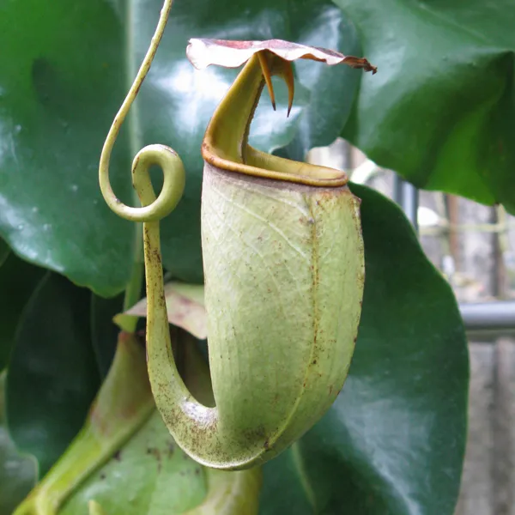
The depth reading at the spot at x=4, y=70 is 26.7 cm.
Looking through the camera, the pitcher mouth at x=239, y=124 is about 22.3 cm away.
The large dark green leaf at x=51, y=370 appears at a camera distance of 31.0 cm.
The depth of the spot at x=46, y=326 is 31.1 cm.
